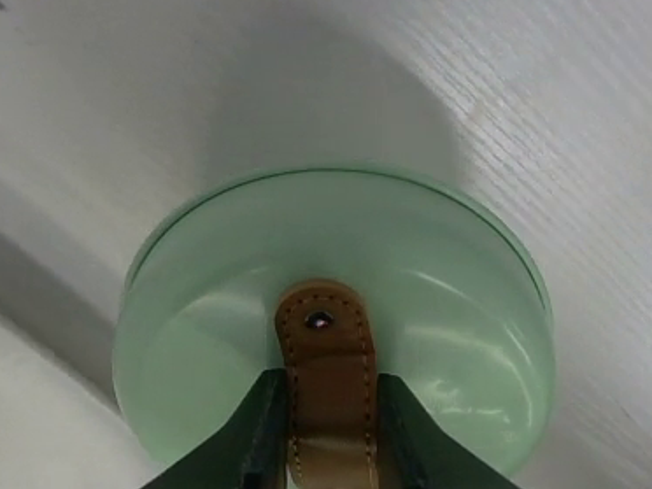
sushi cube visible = no
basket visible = no
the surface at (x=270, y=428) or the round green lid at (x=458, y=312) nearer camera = surface at (x=270, y=428)
